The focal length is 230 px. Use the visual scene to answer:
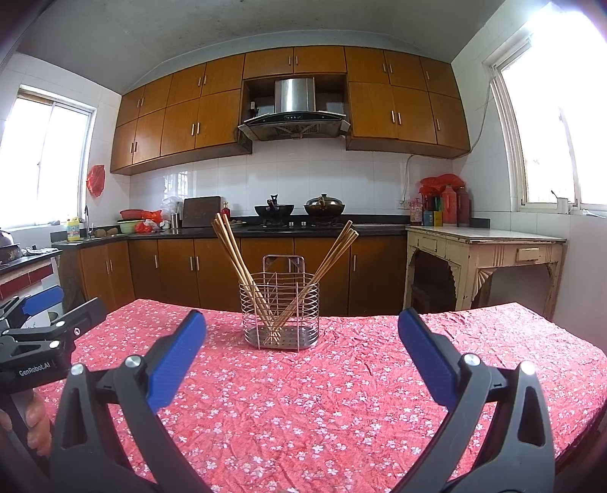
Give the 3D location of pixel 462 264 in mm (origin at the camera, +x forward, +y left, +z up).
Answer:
(755, -622, -66)

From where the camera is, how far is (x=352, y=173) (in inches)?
79.23

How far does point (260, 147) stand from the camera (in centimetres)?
204.3

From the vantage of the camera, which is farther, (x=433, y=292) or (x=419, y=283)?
(x=419, y=283)

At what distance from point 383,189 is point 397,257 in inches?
30.62

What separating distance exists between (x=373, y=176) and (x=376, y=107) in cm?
65.1

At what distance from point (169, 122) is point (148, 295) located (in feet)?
5.271

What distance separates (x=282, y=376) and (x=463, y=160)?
230.2cm

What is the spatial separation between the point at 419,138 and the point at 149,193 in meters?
2.782

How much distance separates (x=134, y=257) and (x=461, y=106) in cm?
327.4

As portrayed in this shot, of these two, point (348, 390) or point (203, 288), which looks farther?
point (203, 288)

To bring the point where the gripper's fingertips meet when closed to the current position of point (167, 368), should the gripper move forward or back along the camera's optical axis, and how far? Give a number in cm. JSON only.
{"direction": "back", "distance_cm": 6.0}

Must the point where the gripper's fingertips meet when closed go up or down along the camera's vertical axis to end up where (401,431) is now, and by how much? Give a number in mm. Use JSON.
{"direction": "down", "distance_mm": 185}

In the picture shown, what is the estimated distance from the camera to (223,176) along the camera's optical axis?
6.901ft

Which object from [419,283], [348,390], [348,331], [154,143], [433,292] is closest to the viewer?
[348,390]

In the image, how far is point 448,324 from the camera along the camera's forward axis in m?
0.459

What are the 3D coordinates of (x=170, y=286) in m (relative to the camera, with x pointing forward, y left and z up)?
(1.683, 1.092, -0.324)

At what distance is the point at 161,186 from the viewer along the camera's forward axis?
2.171 meters

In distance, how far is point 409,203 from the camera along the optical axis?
2.003 m

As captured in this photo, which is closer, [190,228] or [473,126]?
[473,126]

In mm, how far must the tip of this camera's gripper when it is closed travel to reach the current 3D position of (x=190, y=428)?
240

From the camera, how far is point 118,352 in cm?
31.6

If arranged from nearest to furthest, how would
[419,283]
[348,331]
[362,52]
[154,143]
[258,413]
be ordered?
[258,413] < [348,331] < [419,283] < [362,52] < [154,143]

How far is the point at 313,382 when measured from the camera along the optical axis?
312mm

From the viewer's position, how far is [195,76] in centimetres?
161.2

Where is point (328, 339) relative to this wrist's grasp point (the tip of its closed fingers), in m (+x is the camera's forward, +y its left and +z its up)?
(0.315, -0.051, -0.150)

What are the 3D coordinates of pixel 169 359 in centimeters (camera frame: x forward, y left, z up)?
(7.2, 5.2, -4.3)
